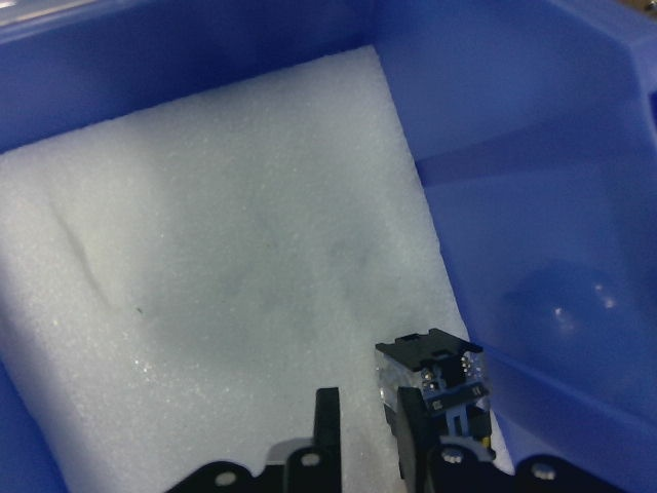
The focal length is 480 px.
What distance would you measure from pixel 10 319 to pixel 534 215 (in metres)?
0.180

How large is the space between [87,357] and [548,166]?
16.8 cm

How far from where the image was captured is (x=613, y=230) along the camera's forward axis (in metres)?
0.115

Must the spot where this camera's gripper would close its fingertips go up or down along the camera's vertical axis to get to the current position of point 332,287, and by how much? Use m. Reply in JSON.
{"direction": "up", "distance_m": 0.042}

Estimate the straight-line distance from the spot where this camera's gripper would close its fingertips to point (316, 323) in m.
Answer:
0.047

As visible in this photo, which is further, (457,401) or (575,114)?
(457,401)

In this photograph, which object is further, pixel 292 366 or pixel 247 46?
pixel 292 366

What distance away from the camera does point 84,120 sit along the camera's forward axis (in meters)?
0.171

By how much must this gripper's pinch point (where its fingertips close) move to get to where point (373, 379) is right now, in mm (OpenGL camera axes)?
(5, 2, -40)

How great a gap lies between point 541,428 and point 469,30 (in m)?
0.144

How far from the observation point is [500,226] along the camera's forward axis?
0.160 meters

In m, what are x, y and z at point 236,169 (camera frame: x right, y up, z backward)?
(-0.037, 0.031, -0.185)

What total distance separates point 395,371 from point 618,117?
0.113m

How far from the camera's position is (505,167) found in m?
0.145

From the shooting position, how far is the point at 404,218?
0.661ft

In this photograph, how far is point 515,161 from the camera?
14.0cm

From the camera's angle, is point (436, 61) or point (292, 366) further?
point (292, 366)

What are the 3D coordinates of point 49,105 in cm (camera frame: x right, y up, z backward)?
(-9.4, 4.8, -15.9)

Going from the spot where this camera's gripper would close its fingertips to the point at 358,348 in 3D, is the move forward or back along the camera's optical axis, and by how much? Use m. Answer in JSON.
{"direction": "forward", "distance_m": 0.038}

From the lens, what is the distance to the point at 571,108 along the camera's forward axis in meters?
0.113

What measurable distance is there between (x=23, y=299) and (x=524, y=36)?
18.1cm

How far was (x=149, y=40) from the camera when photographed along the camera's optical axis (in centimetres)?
15.3

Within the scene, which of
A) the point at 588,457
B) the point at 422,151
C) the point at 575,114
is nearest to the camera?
the point at 575,114

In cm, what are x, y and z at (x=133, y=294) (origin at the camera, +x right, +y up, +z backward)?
(-7.4, -1.7, -17.8)

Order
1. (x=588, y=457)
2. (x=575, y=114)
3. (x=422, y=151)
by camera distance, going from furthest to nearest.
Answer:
1. (x=422, y=151)
2. (x=588, y=457)
3. (x=575, y=114)

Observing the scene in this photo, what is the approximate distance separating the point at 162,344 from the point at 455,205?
0.405 feet

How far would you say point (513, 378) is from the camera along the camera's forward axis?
187 mm
